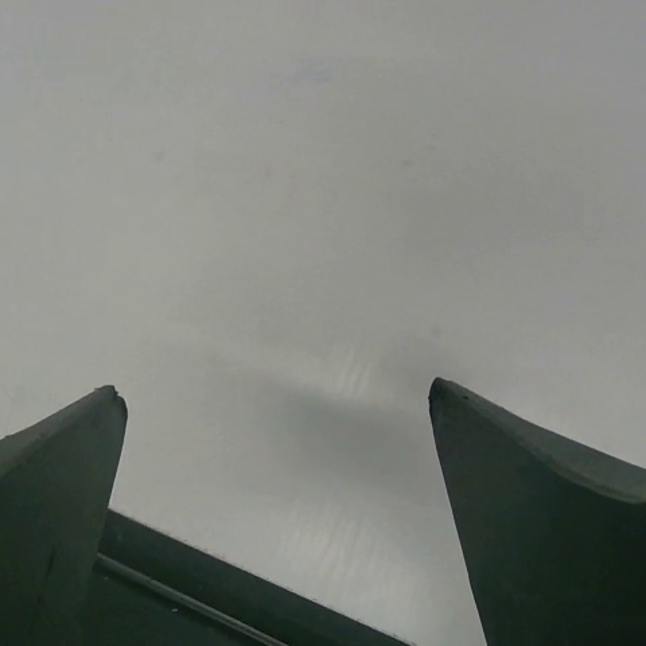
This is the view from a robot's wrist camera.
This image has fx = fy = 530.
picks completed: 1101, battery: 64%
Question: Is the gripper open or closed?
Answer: Open

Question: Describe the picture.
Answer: Two dark gripper fingers are held apart over a plain, light grey surface with a dark edge along the bottom.

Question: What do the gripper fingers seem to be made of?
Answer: They look like dark plastic or rubber.

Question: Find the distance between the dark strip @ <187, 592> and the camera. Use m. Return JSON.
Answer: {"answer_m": 0.312}

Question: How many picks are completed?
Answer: 1101 picks have been completed.

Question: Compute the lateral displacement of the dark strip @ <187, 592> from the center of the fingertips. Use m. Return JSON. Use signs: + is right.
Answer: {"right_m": -0.055}

